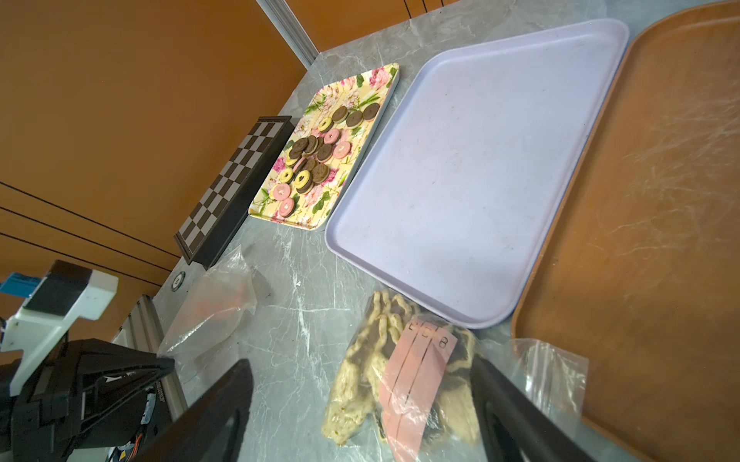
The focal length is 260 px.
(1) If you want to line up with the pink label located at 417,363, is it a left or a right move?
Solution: Should be right.
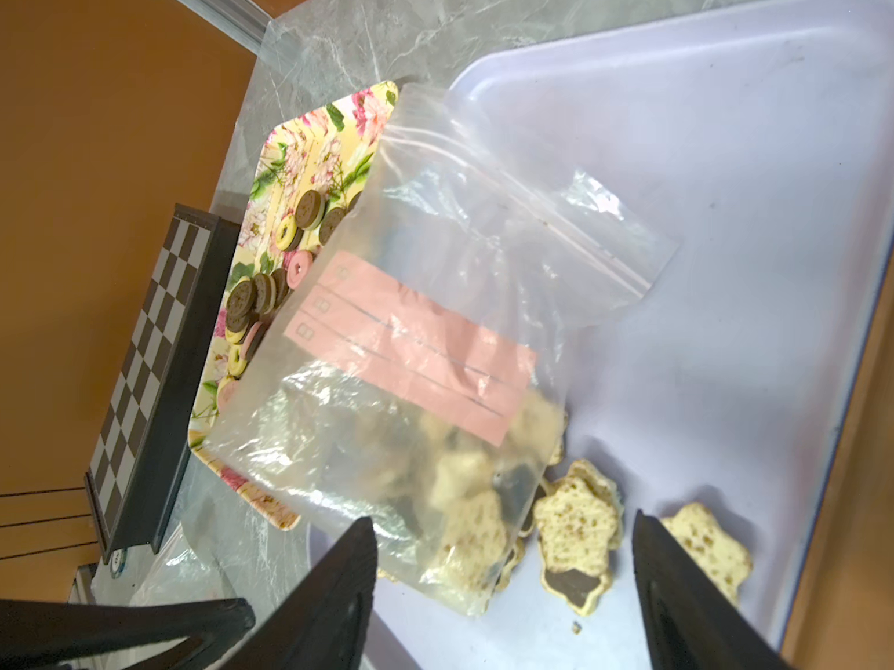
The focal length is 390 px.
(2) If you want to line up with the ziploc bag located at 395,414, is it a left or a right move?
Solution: Should be left.
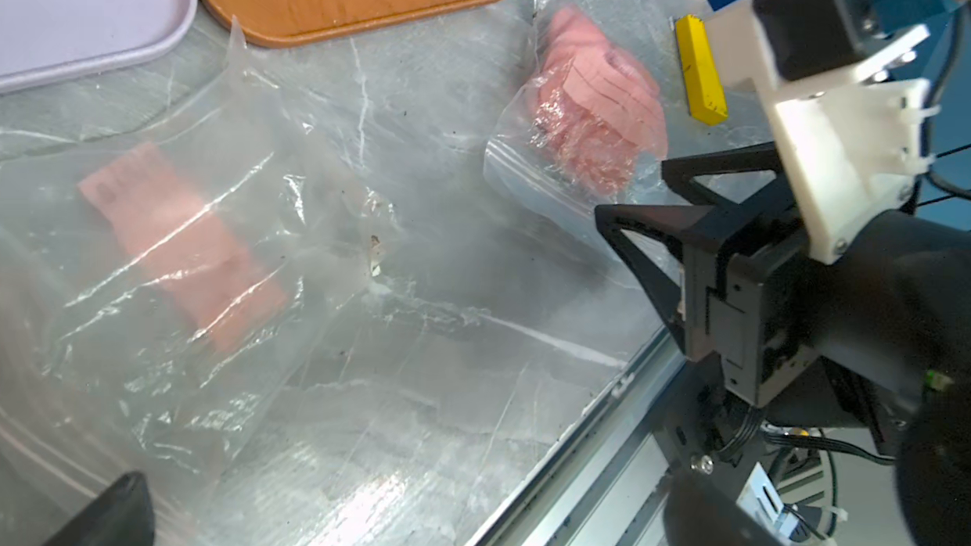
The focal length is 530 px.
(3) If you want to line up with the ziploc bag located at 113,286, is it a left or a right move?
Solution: Should be left.
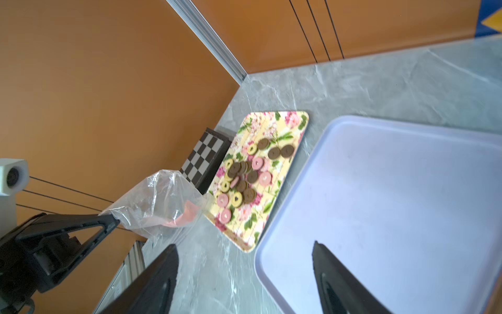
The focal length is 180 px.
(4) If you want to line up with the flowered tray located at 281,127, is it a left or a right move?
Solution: Should be right.
